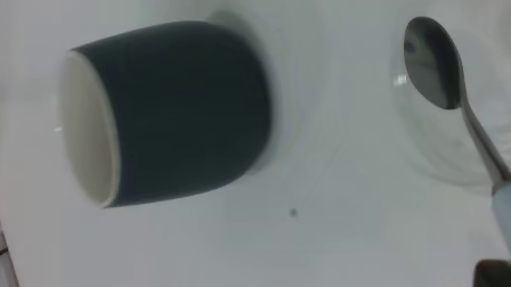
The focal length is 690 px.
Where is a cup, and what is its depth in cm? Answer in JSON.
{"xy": [164, 104], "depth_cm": 32.3}
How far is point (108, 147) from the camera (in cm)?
36.4
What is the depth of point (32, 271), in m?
0.84
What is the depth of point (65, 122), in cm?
37.0
